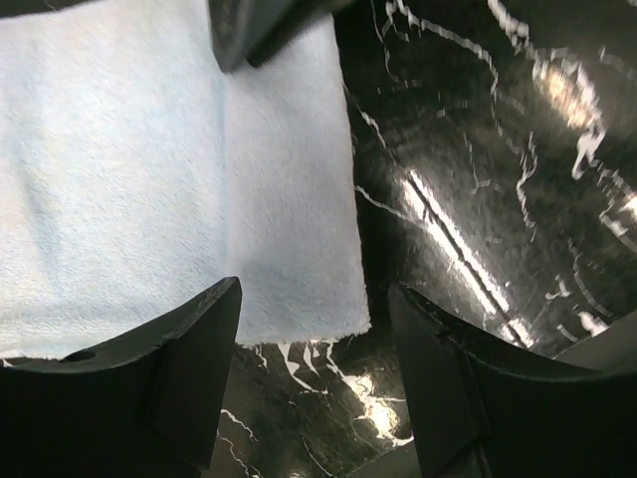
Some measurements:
With the gripper as reference, the towel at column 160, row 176 sits to the left.
The along-axis distance from the fingertips to the towel works out to 2.7 inches.
